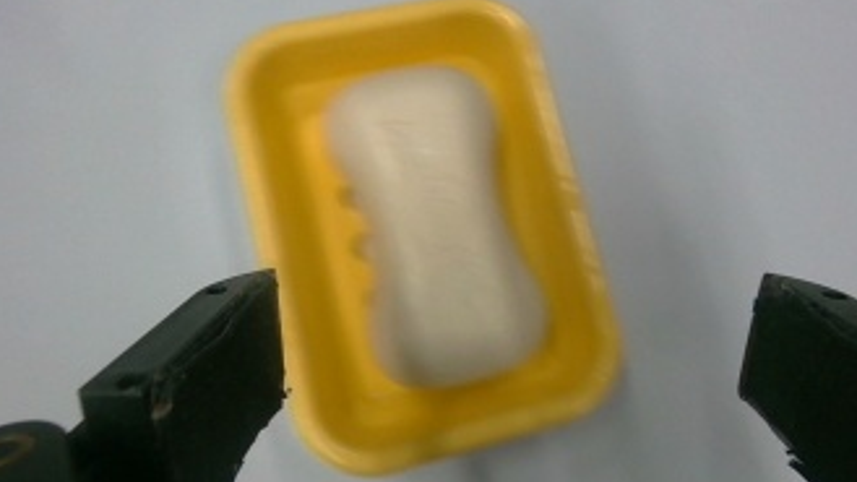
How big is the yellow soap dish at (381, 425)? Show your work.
Physical span ≈ 12.8 cm
Edge pixels: (359, 13), (475, 446)
Span in pixels = √((475 - 359)² + (446 - 13)²) = 448 px
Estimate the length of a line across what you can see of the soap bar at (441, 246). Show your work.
Physical span ≈ 8.9 cm
Edge pixels: (402, 68), (470, 379)
Span in pixels = √((470 - 402)² + (379 - 68)²) = 318 px
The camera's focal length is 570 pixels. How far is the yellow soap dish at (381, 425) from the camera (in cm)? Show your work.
Depth = focal length × physical span / span in pixels = 570 × 12.8 / 448 = 16.3 cm
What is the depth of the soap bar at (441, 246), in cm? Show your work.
Depth = focal length × physical span / span in pixels = 570 × 8.9 / 318 = 16.0 cm
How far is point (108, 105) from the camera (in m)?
0.188
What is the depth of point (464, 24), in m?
0.173
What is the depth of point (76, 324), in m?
0.178
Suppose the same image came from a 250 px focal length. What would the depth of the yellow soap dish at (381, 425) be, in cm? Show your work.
Depth = focal length × physical span / span in pixels = 250 × 12.8 / 448 = 7.1 cm
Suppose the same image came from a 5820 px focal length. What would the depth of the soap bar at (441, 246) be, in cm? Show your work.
Depth = focal length × physical span / span in pixels = 5820 × 8.9 / 318 = 162.9 cm
